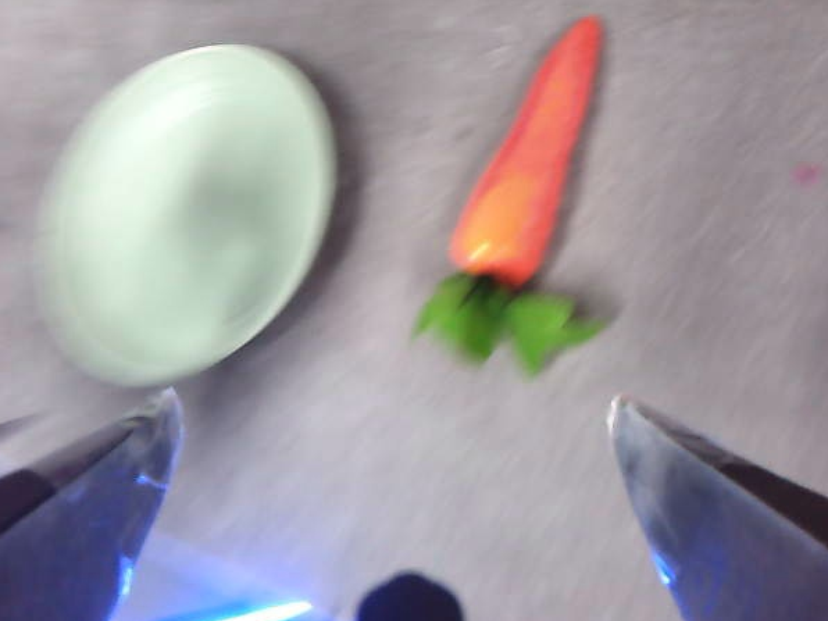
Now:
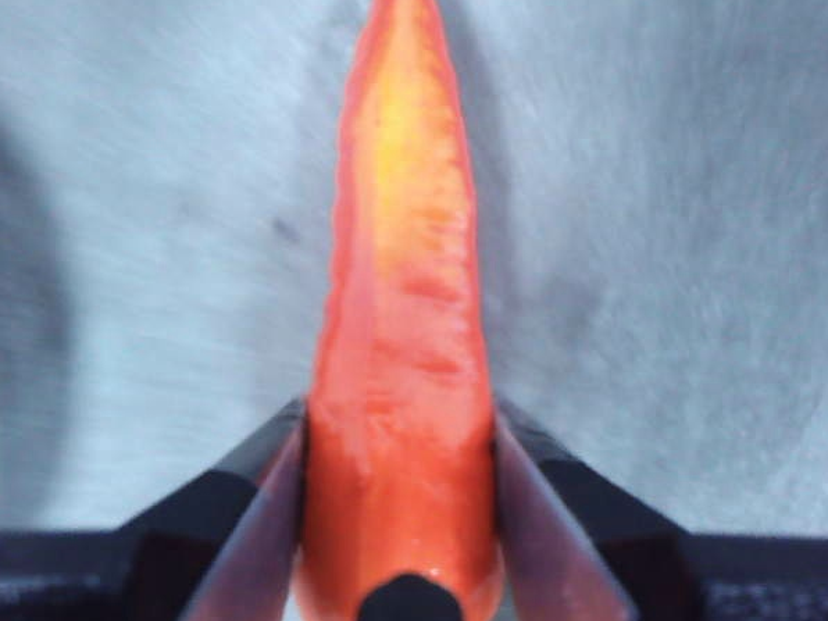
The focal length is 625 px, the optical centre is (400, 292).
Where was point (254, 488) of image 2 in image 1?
on the gripper
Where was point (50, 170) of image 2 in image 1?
[364, 110]
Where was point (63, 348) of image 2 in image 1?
[360, 189]
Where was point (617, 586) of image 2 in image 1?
on the gripper
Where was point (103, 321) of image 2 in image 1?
[379, 177]
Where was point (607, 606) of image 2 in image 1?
on the gripper
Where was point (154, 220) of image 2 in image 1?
[408, 131]
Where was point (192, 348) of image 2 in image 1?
[418, 189]
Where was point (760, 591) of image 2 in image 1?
on the gripper
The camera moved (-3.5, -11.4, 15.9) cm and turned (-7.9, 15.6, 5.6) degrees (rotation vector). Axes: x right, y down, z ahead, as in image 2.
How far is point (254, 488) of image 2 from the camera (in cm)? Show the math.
In image 1: it moves with the camera, so can't triangulate
Estimated depth ≈ 9.2 cm
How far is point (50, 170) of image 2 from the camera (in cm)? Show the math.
In image 1: (364, 110)
Lens distortion: small
Corrected for the turn = (364, 110) rotated by (7.9, -15.6, -5.6) degrees = (154, 11)
Parallax in y = 11 - 170 = -159 px
Pixels from centre = 11 - 292 = -281 px
Depth = (focal length * move down - pixels from centre * move ahead) / parallax = (625 * (-11.4) - (-281) * 15.9) / (-159) = (-7125 - (-4467.9)) / (-159) = -2657.1 / (-159) = 16.7 cm
